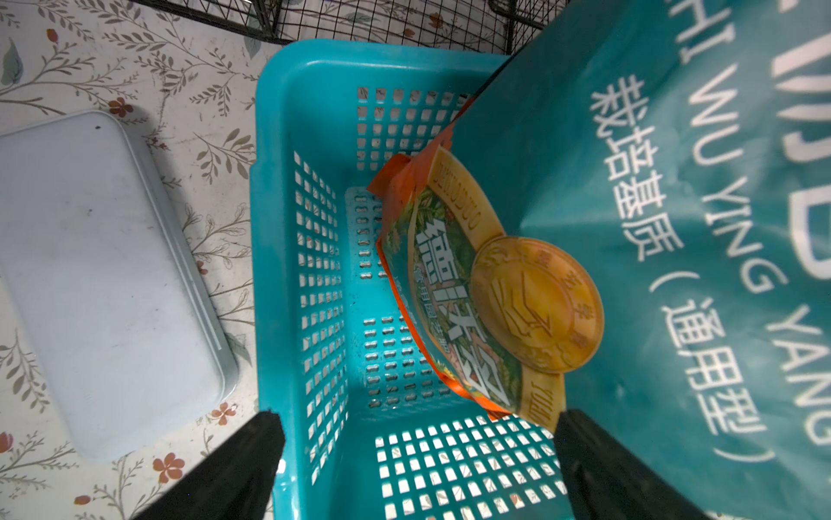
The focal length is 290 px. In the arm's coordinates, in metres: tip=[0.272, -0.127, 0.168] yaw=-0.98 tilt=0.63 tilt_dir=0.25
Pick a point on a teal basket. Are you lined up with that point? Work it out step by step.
Teal basket: pixel (396, 450)
Going straight down, the gripper lands at: (370, 345)
Offset right in the picture ≈ 0.017 m
Offset up in the picture ≈ -0.066 m
Picture right, in the arm's axes = (cos(yaw), sin(yaw)) = (cos(-0.98), sin(-0.98)) = (0.557, -0.830)
Picture up, in the arm's axes = (-sin(yaw), cos(yaw)) = (0.830, 0.557)
Move = offset right × picture right + offset up × picture up = 0.017 × (0.557, -0.830) + (-0.066) × (0.830, 0.557) = (-0.045, -0.051) m
Goal = tip + move = (0.272, -0.127) + (-0.045, -0.051) = (0.227, -0.178) m
Length of the move = √((-0.045)² + (-0.051)²) = 0.068 m
Lined up (within 0.02 m)? 0.068 ≥ 0.02, so no
